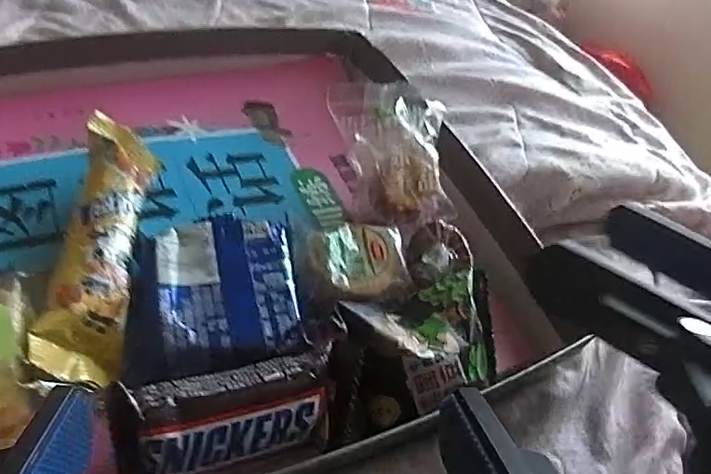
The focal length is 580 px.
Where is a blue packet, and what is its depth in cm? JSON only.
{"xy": [213, 284], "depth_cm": 19.2}
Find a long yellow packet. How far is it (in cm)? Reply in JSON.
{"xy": [73, 344], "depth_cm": 17.1}
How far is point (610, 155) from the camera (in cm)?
32.6
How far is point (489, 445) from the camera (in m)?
0.09
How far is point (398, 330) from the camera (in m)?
0.19
